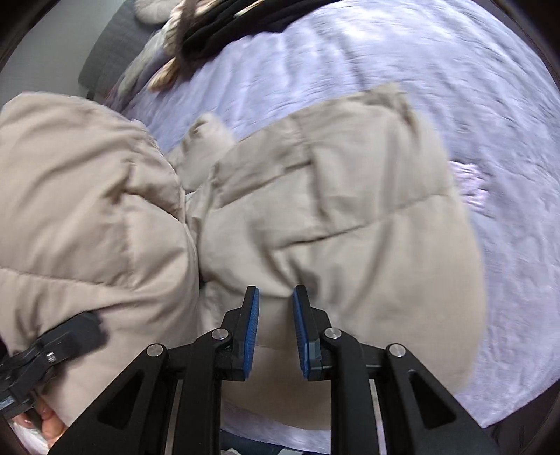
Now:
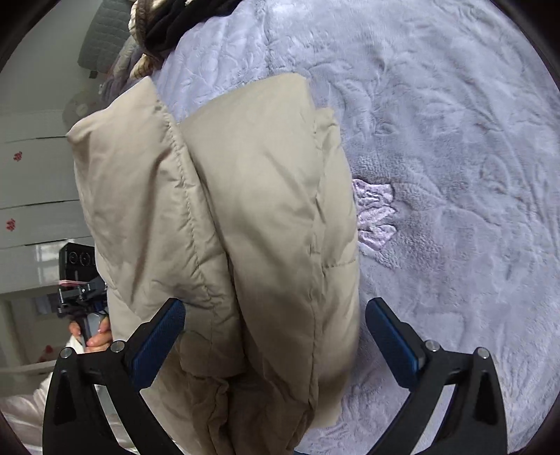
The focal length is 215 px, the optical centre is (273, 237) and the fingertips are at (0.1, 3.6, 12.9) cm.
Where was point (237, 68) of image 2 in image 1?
[316, 73]
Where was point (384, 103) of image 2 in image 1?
[458, 111]
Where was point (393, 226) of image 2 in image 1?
[486, 190]
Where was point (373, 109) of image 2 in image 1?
[452, 115]
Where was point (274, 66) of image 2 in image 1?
[366, 75]
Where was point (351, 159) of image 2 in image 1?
[447, 147]
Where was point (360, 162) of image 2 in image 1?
[453, 149]
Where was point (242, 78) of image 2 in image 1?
[328, 81]
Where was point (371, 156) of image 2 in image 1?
[460, 145]
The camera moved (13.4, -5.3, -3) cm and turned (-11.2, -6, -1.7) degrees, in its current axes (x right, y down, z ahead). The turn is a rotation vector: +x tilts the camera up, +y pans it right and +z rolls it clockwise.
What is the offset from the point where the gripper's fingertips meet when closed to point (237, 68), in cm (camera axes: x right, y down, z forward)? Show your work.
Match in image 1: (316, 73)
Lens distortion: too large to triangulate
Depth by eye ~ 20.2 cm
Right of the camera ~ -4.6 cm
Down from the camera ~ -21.0 cm
Offset = (right, down, depth) - fingertips = (-4.6, -21.0, 20.2) - (0.1, 3.6, 12.9) = (-4.7, -24.6, 7.3) cm
Between the fingers? no
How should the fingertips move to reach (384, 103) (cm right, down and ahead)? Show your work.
Match in image 1: (458, 111)
Lens distortion: too large to triangulate
Depth by eye ~ 11.4 cm
Right of the camera ~ 7.7 cm
Down from the camera ~ -9.4 cm
Offset = (right, down, depth) - fingertips = (7.7, -9.4, 11.4) - (0.1, 3.6, 12.9) = (7.6, -13.0, -1.5) cm
Between the fingers? no
